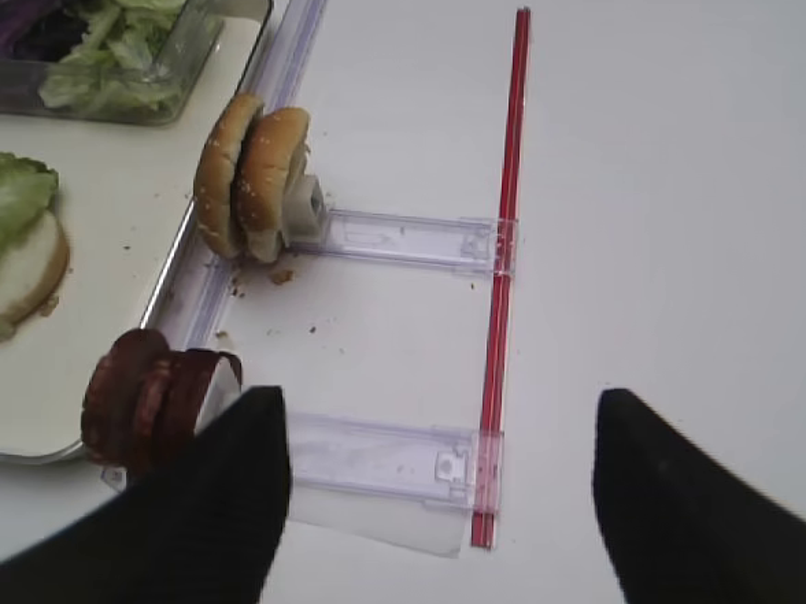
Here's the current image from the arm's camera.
- gap fingertips the patties at <144, 392>: 0.217 m.
